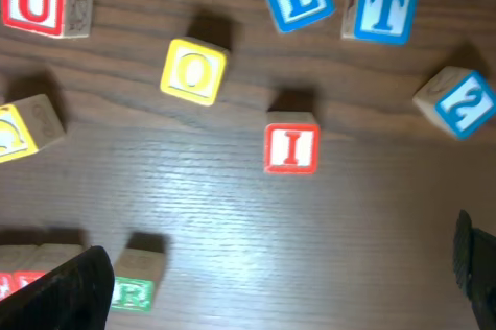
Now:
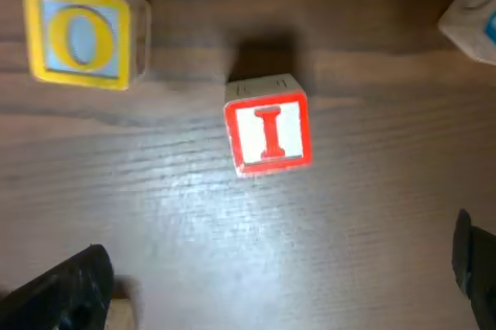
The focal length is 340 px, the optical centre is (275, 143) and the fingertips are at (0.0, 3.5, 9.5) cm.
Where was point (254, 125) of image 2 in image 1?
[283, 141]
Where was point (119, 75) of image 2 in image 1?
[209, 96]
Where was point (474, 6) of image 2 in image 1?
[435, 91]
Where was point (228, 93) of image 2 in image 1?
[269, 118]
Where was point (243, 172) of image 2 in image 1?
[269, 170]
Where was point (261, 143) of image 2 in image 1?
[284, 154]
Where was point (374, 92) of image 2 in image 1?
[364, 134]
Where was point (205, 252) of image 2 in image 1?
[225, 228]
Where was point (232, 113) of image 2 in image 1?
[270, 131]
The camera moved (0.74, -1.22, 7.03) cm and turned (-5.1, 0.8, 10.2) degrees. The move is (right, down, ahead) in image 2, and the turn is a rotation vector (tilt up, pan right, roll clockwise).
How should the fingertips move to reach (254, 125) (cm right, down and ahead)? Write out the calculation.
Match in image 1: (283, 141)
Lens distortion: small
Without the rotation = (283, 141) rotated by (5.1, -0.8, -10.2) degrees = (275, 110)
Shift in x = 275 - 254 = 21 px
Pixels from centre = 275 - 275 = 0 px
Depth = (focal length * move right - pixels from centre * move ahead) / shift = (340 * 0.74 - 0 * 7.03) / 21 = (251.6 - 0) / 21 = 251.6 / 21 = 12.0 cm
Right of the camera = (x - centre x) * depth / focal length = (254 - 275) * 12.0 / 340 = -0.7 cm
Down from the camera = (y - centre y) * depth / focal length = (125 - 143) * 12.0 / 340 = -0.6 cm
Offset = (right, down, depth) - fingertips = (-0.7, -0.6, 12.0) - (0.0, 3.5, 9.5) = (-0.7, -4.1, 2.5) cm
Between the fingers? no
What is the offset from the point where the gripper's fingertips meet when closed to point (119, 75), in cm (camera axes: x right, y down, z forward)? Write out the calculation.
Match in image 1: (209, 96)
Lens distortion: small
Without the rotation = (209, 96) rotated by (5.1, -0.8, -10.2) degrees = (193, 78)
Shift in x = 193 - 119 = 74 px
Pixels from centre = 193 - 275 = -82 px
Depth = (focal length * move right - pixels from centre * move ahead) / shift = (340 * 0.74 - (-82) * 7.03) / 74 = (251.6 - (-576.46)) / 74 = 828.06 / 74 = 11.2 cm
Right of the camera = (x - centre x) * depth / focal length = (119 - 275) * 11.2 / 340 = -5.1 cm
Down from the camera = (y - centre y) * depth / focal length = (75 - 143) * 11.2 / 340 = -2.2 cm
Offset = (right, down, depth) - fingertips = (-5.1, -2.2, 11.2) - (0.0, 3.5, 9.5) = (-5.1, -5.7, 1.7) cm
Between the fingers? no
